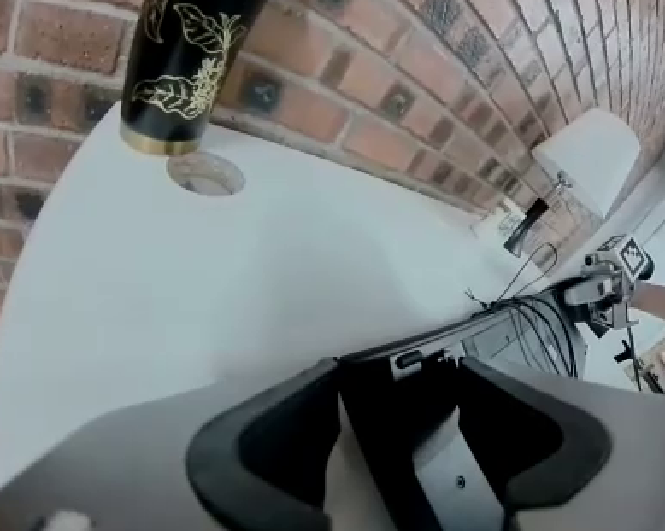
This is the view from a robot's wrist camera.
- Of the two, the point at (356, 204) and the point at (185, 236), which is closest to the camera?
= point at (185, 236)
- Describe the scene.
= A wide-angle view looks over a white tabletop set against a brick wall, with dark gripper jaws in the foreground. A black container with gold leaf designs stands near a round hole in the table, and a lamp with a white shade is on the right. Behind the jaws are a dark device with loose black cables and another piece of equipment bearing a black-and-white square marker.
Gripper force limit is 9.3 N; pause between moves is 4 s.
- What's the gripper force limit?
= 9.3 N
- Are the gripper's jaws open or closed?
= Open
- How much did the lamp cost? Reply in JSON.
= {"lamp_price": null, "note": "can't tell from the photo"}
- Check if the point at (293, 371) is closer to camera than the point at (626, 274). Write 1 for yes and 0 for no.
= 1
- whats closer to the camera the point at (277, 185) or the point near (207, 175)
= point near (207, 175)
